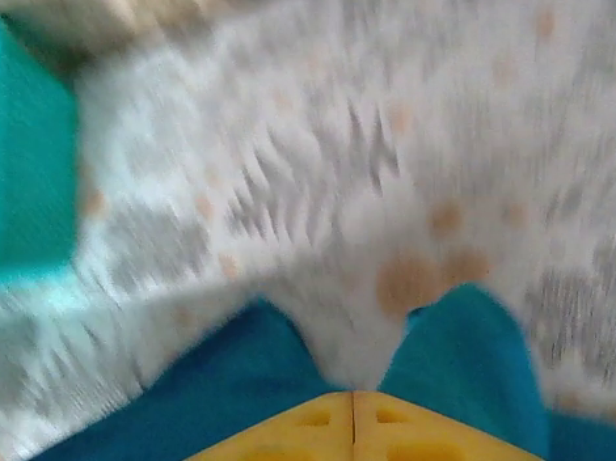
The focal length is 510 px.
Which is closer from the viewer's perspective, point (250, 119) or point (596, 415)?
point (596, 415)

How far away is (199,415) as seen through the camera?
369 mm

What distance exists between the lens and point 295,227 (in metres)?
0.402

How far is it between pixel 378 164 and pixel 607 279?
0.171 metres

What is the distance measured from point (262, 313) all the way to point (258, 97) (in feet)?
0.595

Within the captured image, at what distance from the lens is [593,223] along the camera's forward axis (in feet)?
0.980

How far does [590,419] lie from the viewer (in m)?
0.285

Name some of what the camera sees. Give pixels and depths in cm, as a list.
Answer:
- t-shirt [185, 406]: 38.0 cm

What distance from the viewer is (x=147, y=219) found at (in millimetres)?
482

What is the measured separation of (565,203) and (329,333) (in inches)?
7.26

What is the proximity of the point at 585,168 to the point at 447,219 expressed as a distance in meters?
0.092

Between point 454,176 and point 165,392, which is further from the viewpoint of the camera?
point 165,392

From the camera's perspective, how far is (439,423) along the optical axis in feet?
0.246

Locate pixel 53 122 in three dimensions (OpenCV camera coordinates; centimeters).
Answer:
(-24.4, -10.4, 50.5)

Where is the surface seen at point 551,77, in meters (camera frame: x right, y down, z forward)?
(0.160, -0.100, 0.322)

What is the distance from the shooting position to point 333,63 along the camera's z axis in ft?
1.333

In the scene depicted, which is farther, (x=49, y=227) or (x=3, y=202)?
(x=49, y=227)

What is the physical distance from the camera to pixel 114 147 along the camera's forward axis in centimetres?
51.8
